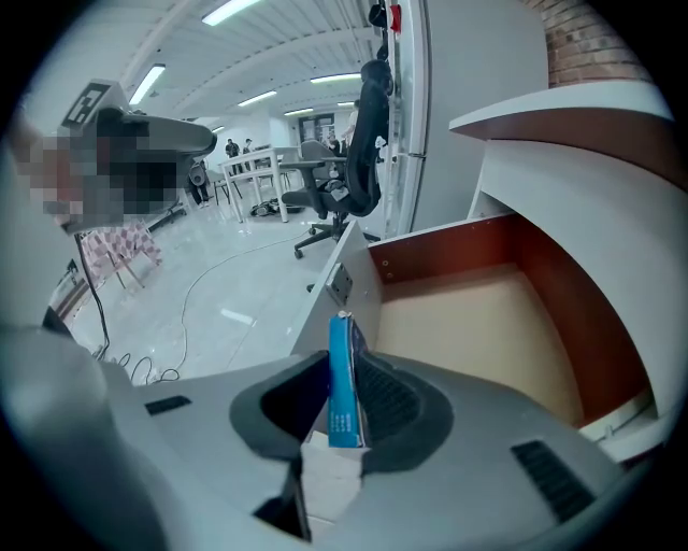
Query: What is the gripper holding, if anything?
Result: A thin blue box
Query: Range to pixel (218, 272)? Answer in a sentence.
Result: That's 107.3 centimeters.
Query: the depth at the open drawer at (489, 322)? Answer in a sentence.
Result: The camera is 18.5 centimeters from the open drawer at (489, 322).
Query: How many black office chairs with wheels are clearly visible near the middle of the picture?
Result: One
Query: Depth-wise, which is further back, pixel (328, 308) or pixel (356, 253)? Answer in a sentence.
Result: My answer is pixel (356, 253).
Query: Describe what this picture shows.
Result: A wide-angle view from a gripper holding a thin blue box beside an open, empty drawer, with an office chair, a white table and people in a bright room behind.
